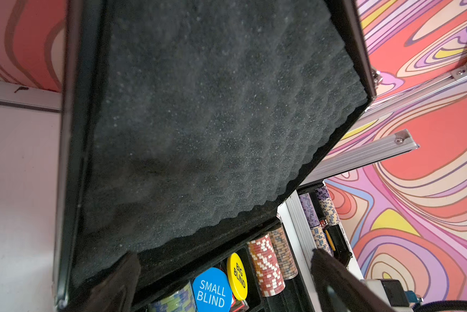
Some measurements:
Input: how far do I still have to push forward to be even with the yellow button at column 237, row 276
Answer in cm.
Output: That'd be 7.9 cm.
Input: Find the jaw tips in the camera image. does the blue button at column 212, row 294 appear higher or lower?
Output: In the camera image, the blue button at column 212, row 294 appears lower than the jaw tips.
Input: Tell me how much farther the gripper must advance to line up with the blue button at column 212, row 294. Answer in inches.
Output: 2.1 in forward.
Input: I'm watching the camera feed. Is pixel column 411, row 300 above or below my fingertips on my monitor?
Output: Pixel column 411, row 300 appears below the fingertips in the image.
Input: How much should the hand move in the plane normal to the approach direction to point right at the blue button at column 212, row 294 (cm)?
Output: The sideways and vertical offset from the gripper's axis to the blue button at column 212, row 294 is 1.1 cm left and 12.9 cm down.
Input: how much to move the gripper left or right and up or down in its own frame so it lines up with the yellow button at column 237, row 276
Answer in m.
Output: The gripper should go 0.020 m right and 0.138 m down.
